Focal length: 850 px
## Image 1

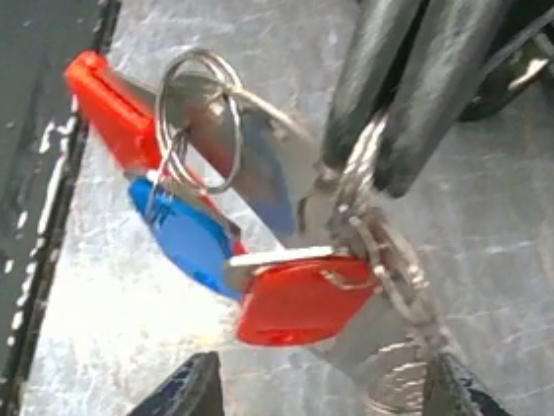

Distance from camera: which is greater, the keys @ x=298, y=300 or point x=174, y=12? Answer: point x=174, y=12
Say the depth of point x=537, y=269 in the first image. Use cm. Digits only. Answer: 36.4
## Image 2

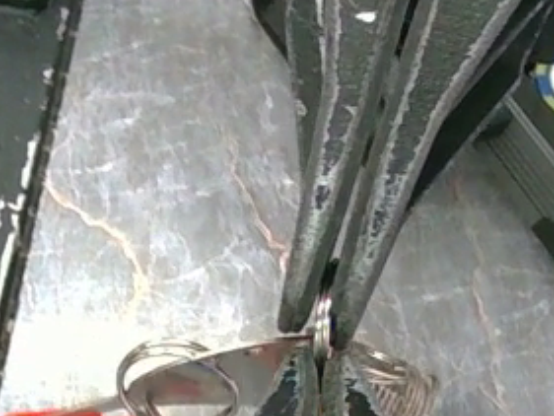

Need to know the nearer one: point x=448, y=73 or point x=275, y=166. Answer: point x=448, y=73
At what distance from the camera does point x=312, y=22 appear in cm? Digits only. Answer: 18.2
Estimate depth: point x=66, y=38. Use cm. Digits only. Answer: 42.4
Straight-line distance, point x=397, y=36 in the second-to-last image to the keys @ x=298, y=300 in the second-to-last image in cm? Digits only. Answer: 6.2
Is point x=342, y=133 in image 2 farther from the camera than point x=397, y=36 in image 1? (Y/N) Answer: Y
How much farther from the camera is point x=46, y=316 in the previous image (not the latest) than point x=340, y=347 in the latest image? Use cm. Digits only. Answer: 19.2
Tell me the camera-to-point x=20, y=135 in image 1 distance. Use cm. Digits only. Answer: 36.2
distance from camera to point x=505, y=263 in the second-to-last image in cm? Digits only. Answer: 36.3
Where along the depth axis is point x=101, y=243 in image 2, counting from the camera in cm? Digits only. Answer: 38.0
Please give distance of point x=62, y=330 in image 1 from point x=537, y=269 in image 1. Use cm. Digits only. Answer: 20.0
